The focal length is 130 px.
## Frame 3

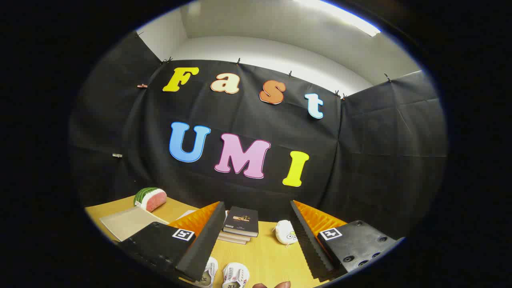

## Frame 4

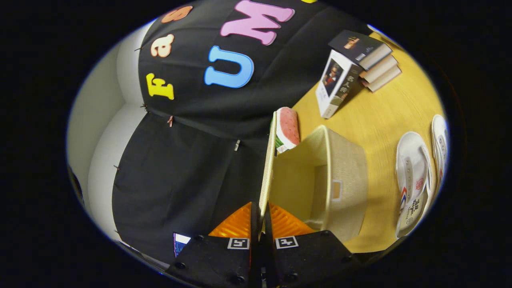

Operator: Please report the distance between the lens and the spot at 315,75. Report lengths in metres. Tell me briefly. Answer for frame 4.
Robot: Its depth is about 0.588 m.
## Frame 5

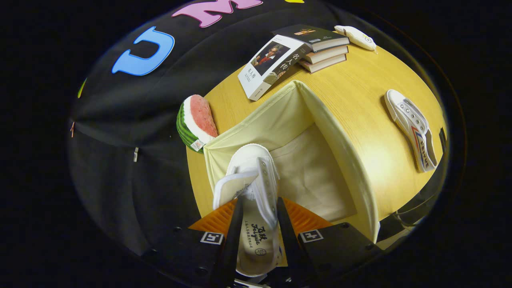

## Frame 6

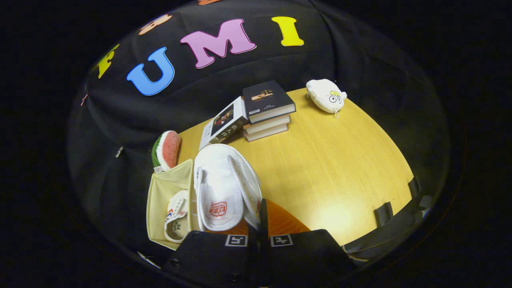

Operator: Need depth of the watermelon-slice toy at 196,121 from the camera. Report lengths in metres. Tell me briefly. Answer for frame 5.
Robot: Roughly 0.413 m.
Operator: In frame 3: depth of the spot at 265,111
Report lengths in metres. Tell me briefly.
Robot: I'd estimate 0.992 m.
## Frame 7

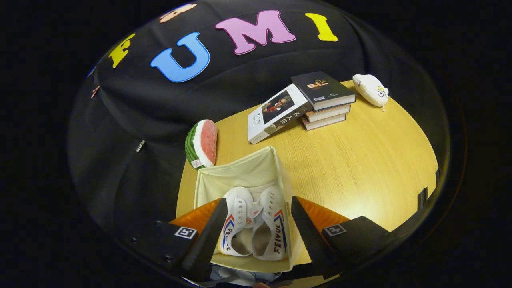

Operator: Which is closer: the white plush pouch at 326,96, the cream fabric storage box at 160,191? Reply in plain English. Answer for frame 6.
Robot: The cream fabric storage box, by the look of it.
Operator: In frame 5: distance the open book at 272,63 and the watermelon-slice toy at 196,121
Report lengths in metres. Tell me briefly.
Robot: Estimated: 0.330 m.
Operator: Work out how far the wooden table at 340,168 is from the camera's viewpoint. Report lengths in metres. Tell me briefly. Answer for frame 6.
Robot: Somewhere near 0.343 m.
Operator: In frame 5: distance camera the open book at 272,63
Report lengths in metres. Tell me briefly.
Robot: It's 0.304 m away.
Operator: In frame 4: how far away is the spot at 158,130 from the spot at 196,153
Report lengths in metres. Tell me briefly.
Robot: Close to 0.553 m.
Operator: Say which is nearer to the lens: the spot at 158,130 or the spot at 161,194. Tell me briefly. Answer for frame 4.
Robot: Looks like the spot at 161,194.
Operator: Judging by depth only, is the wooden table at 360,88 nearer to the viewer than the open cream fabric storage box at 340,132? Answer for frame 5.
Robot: Nope.
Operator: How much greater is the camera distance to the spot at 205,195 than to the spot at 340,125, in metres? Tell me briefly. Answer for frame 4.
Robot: 0.583 m more distance.
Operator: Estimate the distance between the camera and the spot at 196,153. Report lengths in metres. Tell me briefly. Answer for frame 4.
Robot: I'd estimate 1.115 m.
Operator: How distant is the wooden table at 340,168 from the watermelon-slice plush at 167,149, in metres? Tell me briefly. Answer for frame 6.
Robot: Best guess: 0.744 m.
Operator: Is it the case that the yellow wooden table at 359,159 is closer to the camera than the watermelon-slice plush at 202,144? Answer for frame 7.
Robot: Yep.
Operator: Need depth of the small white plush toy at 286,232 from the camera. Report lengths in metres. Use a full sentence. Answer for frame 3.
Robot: The camera is 0.548 m from the small white plush toy at 286,232.
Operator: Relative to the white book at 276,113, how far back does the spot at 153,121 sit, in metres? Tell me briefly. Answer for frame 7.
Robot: I'd say 0.251 m.
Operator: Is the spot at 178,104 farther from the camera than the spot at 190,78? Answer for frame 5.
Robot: Yep.
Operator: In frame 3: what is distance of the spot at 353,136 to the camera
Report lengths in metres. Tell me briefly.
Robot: 0.999 m or so.
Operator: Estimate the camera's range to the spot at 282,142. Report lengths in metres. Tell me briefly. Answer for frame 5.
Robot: I'd say 0.313 m.
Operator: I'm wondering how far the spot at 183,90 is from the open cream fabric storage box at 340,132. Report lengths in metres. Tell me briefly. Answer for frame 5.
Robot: Around 0.759 m.
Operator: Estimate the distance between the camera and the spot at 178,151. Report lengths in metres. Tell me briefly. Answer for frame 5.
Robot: Around 0.876 m.
